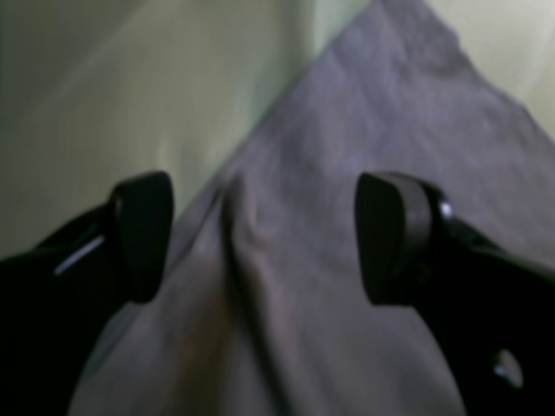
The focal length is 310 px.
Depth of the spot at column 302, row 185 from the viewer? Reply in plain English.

The depth is 18.9 centimeters.

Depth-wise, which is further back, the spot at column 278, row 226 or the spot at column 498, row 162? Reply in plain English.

The spot at column 498, row 162 is further.

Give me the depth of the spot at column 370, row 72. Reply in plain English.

Looks like 21.1 centimeters.

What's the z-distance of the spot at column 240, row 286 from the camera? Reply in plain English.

It's roughly 17.3 centimeters from the lens.

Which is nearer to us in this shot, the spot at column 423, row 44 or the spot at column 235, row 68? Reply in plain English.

The spot at column 235, row 68 is the nearer one.

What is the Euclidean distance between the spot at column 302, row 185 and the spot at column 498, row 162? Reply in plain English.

About 15.0 centimeters, straight-line.

